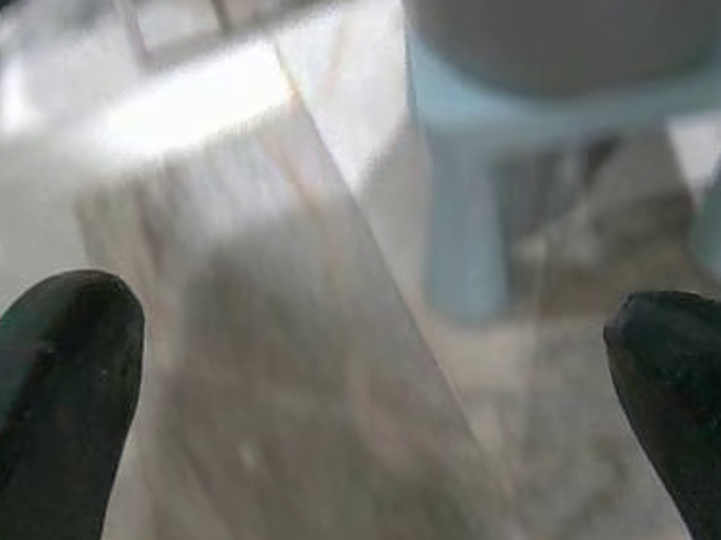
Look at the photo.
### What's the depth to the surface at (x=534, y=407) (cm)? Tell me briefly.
The depth is 75.7 cm.

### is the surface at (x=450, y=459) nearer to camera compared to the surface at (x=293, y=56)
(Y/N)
Y

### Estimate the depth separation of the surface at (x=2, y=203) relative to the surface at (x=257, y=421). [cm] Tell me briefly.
By about 18.5 cm.

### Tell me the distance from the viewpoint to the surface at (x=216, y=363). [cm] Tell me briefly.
I'd estimate 83.7 cm.

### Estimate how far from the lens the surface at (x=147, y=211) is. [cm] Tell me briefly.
Its depth is about 93.6 cm.

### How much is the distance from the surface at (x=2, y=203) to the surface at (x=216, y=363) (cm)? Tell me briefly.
The distance is about 38.4 cm.

